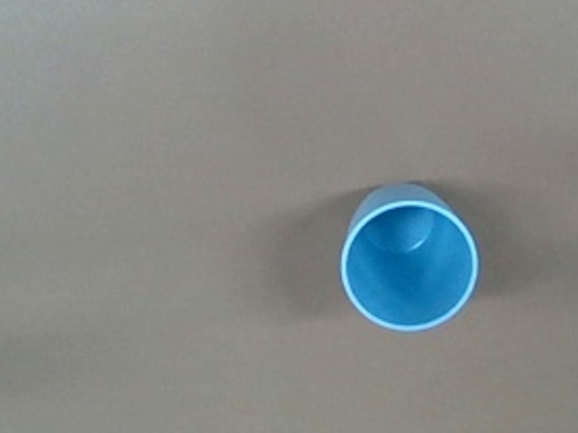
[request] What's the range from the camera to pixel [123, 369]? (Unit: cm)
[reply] Maybe 60.2 centimeters.
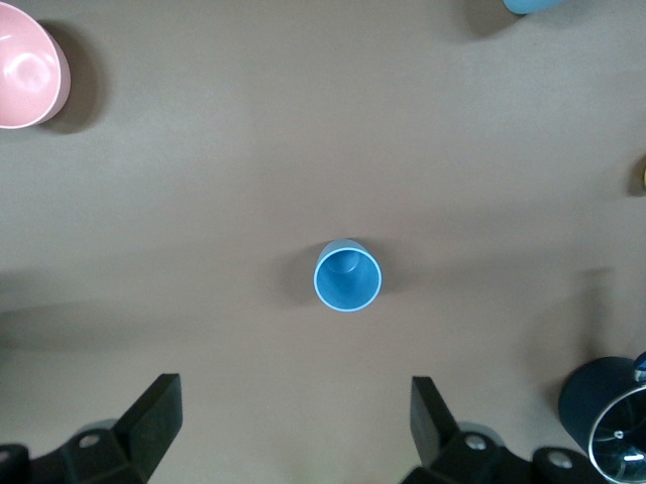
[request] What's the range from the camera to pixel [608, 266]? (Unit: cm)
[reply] Maybe 56.5 centimeters.
